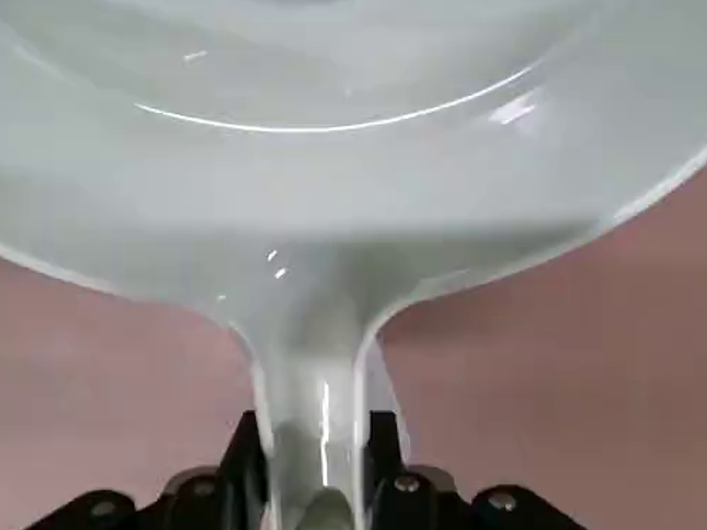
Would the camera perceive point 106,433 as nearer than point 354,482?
No

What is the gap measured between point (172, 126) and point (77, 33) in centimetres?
3.8

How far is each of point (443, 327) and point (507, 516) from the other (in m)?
0.130

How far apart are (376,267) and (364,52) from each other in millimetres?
69

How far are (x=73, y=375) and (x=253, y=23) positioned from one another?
0.545ft

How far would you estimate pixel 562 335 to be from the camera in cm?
22.8

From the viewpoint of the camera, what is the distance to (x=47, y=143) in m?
0.147

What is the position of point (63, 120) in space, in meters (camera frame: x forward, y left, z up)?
(0.153, 0.082, 0.041)

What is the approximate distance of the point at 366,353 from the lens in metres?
0.142

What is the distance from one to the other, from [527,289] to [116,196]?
15.3cm

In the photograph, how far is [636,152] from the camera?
0.131m

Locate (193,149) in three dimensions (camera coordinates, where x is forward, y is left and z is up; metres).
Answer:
(0.165, 0.048, 0.035)

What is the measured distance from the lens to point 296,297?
0.149 metres

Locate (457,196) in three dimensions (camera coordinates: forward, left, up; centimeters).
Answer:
(15.3, -2.9, 1.9)

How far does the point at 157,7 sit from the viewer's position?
16.3 centimetres

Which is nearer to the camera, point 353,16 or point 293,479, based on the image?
point 293,479

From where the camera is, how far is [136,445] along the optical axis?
0.834 ft

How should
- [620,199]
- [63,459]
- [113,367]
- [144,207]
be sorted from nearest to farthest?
[620,199] < [144,207] < [113,367] < [63,459]

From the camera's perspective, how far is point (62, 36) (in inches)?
6.29

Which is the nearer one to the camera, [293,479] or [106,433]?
[293,479]

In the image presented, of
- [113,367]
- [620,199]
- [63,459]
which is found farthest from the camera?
[63,459]

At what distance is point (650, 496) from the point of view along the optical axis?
0.898 ft

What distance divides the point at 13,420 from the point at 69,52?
173 millimetres
